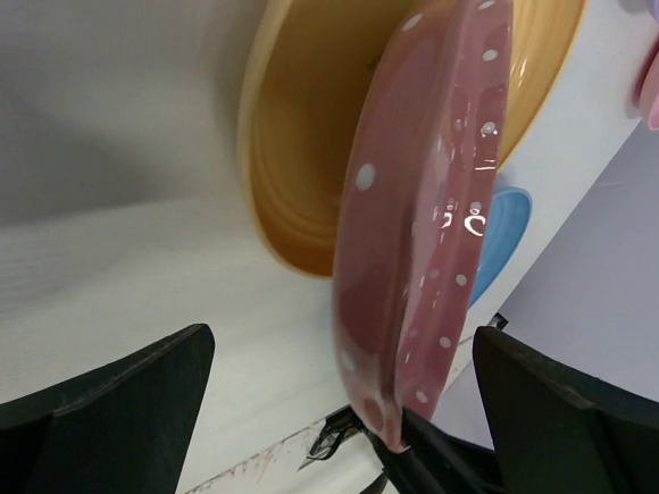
Which half of the picture (right or left) would you mask so that the part of the blue plate at (516, 199) stays visible?
a. right b. left
Answer: b
Is a rightward sweep from the image centre the one that risks meeting the blue plate at (516, 199)?
a. no b. yes
Answer: b
